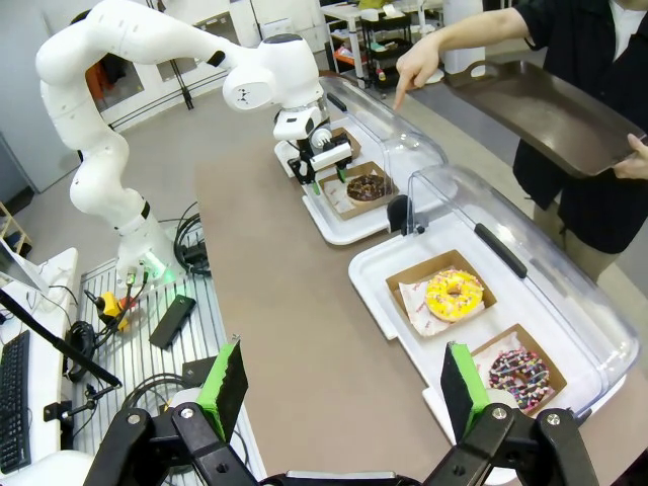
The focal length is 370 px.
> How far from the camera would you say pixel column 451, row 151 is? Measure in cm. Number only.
234.7
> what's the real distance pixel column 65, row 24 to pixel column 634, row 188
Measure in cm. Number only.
469.9
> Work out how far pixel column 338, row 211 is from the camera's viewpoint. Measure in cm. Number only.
78.6
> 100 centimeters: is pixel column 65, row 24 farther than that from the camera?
yes
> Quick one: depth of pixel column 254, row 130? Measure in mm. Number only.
3091
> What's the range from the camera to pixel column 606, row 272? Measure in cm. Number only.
146.9
